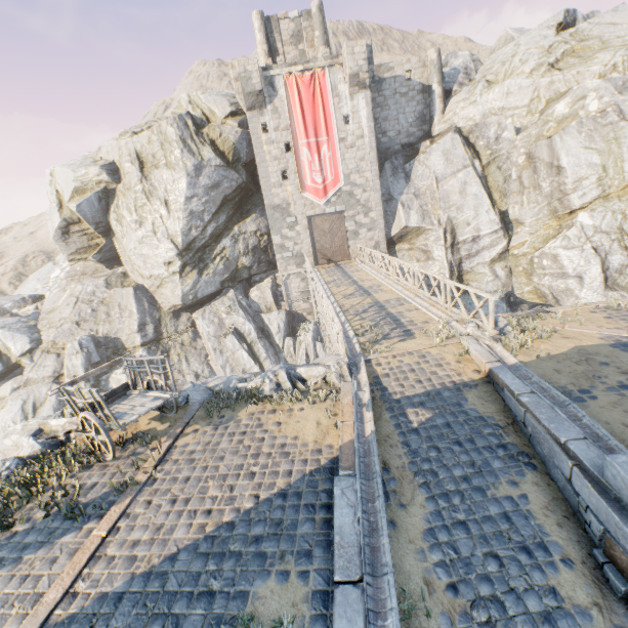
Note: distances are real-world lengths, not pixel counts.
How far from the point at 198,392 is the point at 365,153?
22.3m

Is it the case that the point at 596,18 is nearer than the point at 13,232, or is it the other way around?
the point at 596,18

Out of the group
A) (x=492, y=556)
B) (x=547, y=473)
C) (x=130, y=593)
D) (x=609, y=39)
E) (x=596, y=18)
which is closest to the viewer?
(x=130, y=593)

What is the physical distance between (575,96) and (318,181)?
1707 cm

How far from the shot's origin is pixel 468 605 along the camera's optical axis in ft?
14.7

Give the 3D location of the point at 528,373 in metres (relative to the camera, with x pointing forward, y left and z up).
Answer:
(7.56, -4.89, -1.36)

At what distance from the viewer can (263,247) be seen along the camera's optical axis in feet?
90.5

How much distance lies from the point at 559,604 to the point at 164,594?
5.18m

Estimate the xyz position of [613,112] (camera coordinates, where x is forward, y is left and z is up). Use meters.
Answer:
(19.06, -17.26, 11.66)

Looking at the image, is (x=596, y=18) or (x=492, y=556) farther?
(x=596, y=18)

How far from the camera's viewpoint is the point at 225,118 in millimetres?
26294

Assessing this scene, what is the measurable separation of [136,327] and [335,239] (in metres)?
17.2

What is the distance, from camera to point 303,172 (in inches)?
971

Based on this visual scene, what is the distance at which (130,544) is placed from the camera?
200 inches

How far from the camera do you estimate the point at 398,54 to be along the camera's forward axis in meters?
78.0

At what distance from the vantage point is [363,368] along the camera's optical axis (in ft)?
29.4

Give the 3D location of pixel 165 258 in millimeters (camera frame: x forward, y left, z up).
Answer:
(25177, 11488, 4283)

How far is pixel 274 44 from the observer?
2663 cm

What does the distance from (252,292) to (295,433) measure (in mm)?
21882

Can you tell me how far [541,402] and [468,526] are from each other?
9.18 feet

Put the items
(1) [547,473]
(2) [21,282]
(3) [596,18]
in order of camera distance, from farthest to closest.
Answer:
(2) [21,282] → (3) [596,18] → (1) [547,473]

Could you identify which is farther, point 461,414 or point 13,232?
point 13,232

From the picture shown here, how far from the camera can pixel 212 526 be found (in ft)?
16.9
